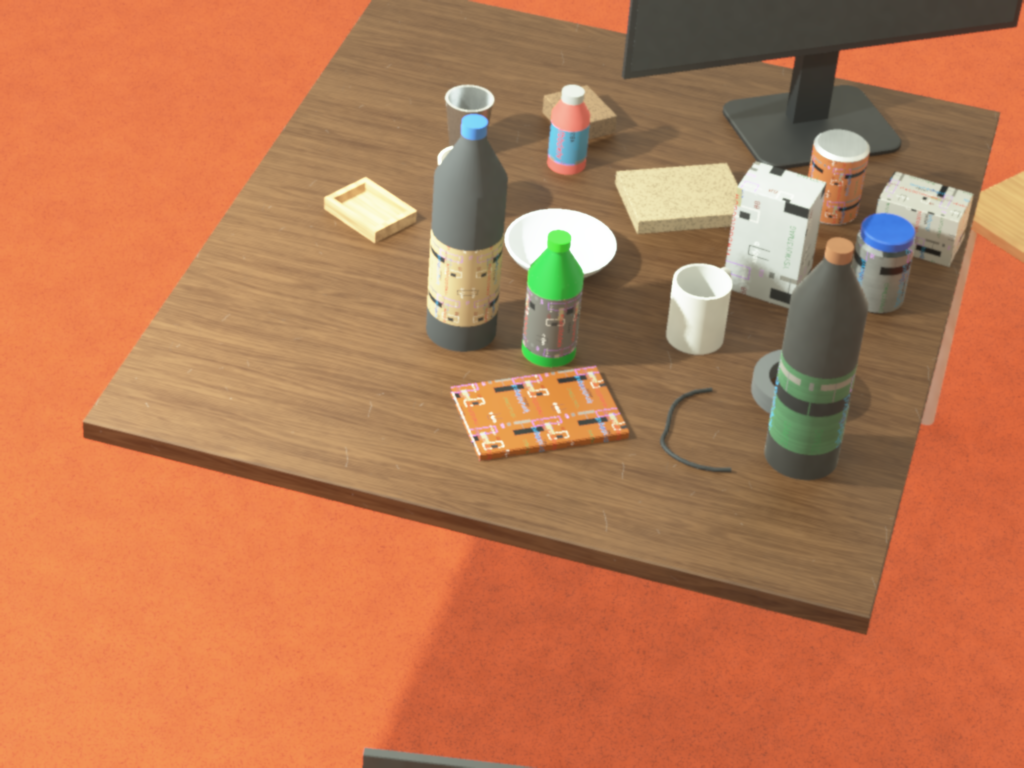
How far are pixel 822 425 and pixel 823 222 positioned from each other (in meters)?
0.529

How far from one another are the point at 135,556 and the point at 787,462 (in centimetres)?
141.1

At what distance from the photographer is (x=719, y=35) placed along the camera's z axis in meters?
3.271

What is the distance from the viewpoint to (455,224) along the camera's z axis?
9.444ft

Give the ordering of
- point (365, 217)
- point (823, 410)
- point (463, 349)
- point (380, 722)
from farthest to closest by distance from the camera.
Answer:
point (380, 722) → point (365, 217) → point (463, 349) → point (823, 410)

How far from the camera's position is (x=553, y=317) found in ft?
9.633

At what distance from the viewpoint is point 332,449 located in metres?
2.842

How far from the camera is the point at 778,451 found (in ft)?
9.336

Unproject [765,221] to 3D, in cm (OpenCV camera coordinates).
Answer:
(31.9, -20.4, 304.6)

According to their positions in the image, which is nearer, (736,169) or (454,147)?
(454,147)

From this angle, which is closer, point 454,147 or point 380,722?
point 454,147

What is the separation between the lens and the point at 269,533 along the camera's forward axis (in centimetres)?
395.2

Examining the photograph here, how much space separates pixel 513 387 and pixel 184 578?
1.104 metres

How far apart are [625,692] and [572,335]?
0.935 metres

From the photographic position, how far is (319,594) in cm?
385.1

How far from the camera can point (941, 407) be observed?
14.153ft

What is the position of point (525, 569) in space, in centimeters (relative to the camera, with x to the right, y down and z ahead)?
(2.2, 30.1, 392.5)
